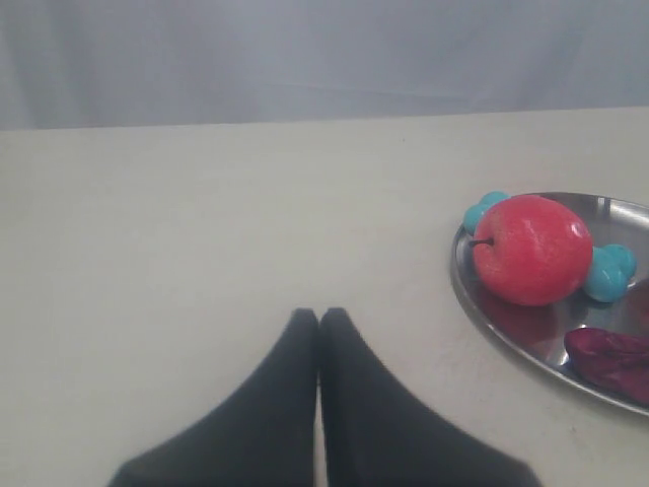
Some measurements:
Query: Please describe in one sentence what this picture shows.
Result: A gripper is positioned above a pale surface, with a round, shiny tray at the right holding a red apple-like object, bright blue rounded objects and a dark reddish item.
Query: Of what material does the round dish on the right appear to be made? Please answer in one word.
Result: Metal
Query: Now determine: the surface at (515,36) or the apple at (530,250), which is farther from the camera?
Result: the surface at (515,36)
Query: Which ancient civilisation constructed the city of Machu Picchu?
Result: Machu Picchu was constructed by the Inca civilisation.
